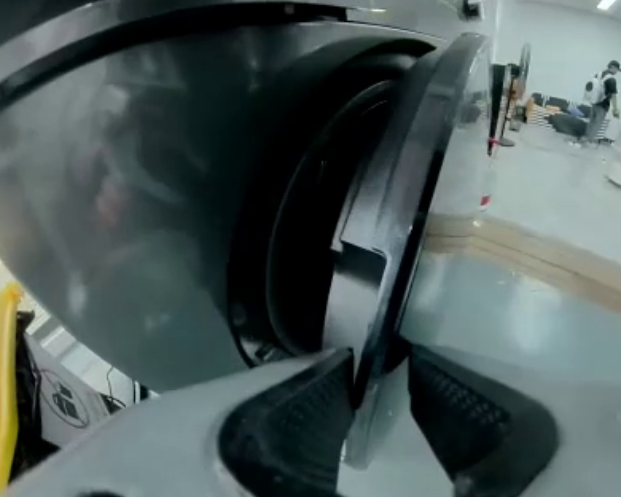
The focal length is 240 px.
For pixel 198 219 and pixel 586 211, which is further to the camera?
pixel 586 211

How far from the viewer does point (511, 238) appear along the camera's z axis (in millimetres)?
1021

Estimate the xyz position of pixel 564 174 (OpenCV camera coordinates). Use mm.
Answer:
(2720, -804, 1618)

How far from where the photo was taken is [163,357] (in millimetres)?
151

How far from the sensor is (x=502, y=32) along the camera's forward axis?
2505mm

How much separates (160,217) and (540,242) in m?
1.576

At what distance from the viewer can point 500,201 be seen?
58.43 inches

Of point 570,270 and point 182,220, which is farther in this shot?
point 570,270

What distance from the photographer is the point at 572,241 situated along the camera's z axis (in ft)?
3.300

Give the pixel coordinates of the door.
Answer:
(410, 188)

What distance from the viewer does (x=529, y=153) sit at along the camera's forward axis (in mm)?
2078

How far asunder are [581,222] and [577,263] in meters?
0.804

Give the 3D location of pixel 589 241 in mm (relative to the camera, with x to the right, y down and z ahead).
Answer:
(1887, -14, 953)

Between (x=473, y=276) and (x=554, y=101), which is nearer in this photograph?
(x=473, y=276)

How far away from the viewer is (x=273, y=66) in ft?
0.367

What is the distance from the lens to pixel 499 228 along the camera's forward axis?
110.1cm

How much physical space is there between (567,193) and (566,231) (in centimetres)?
75.5

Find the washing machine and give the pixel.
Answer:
(99, 147)

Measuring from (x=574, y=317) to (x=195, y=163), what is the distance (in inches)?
41.90
